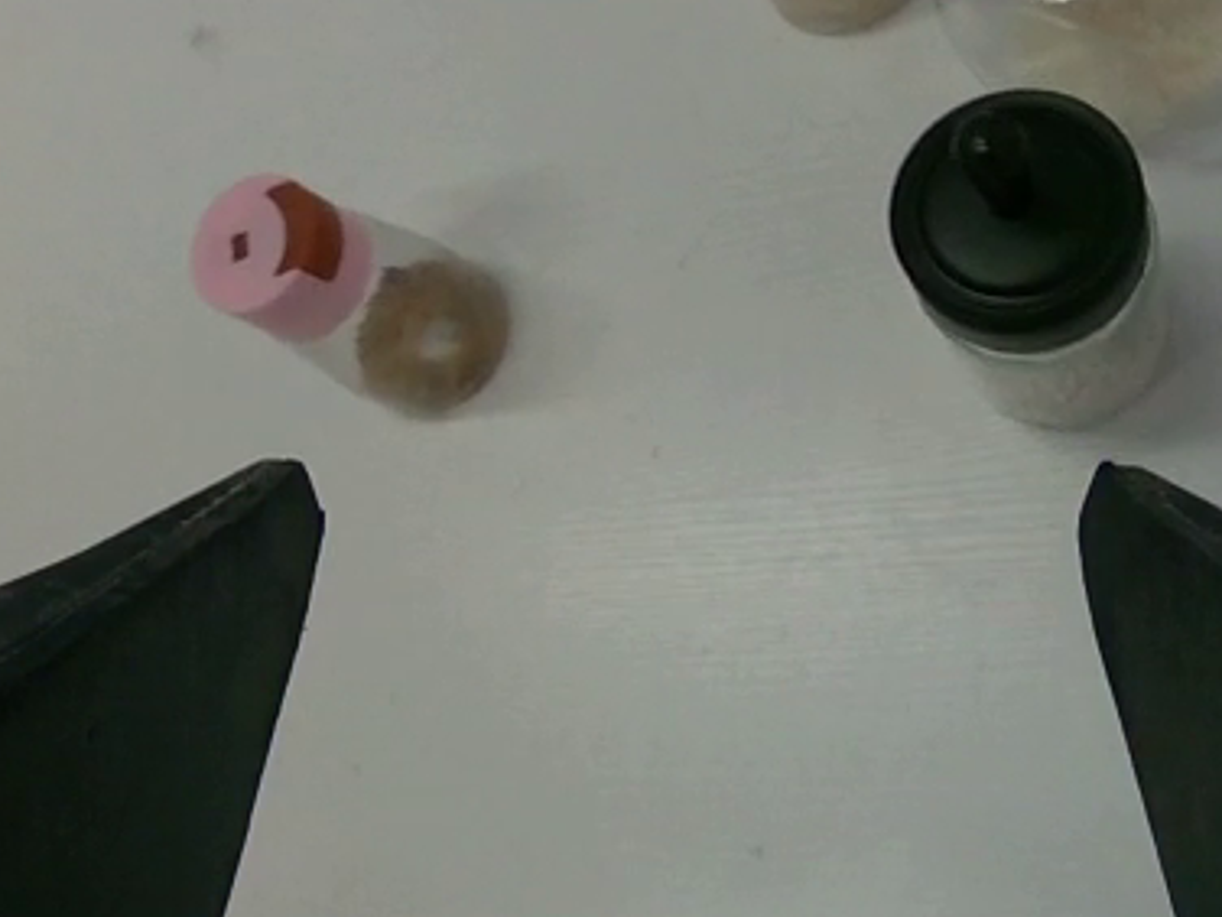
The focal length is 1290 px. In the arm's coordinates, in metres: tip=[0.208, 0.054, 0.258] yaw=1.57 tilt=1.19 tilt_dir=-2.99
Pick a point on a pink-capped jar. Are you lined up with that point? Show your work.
Pink-capped jar: at (365, 297)
Where the gripper would land if lowered vertically: (1009, 625)
Offset right in the picture ≈ -0.186 m
Offset up in the picture ≈ 0.103 m
Picture right, in the arm's axes = (cos(yaw), sin(yaw)) = (cos(1.57), sin(1.57)) = (0.001, 1.000)
Picture up, in the arm's axes = (-sin(yaw), cos(yaw)) = (-1.000, 0.001)
Move = offset right × picture right + offset up × picture up = -0.186 × (0.001, 1.000) + 0.103 × (-1.000, 0.001) = (-0.103, -0.186) m
New position = tip + move = (0.208, 0.054) + (-0.103, -0.186) = (0.105, -0.132) m
Length of the move = √((-0.103)² + (-0.186)²) = 0.213 m
Lined up (within 0.02 m)? 0.213 ≥ 0.02, so no
